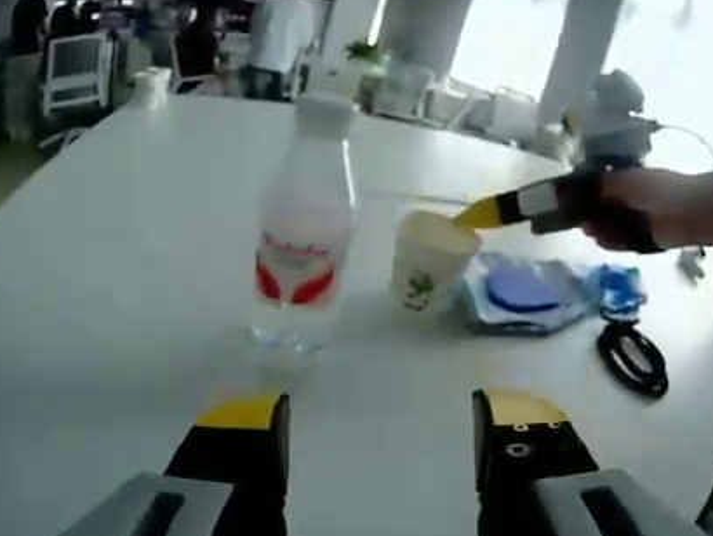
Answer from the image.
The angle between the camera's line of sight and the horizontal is 33 deg.
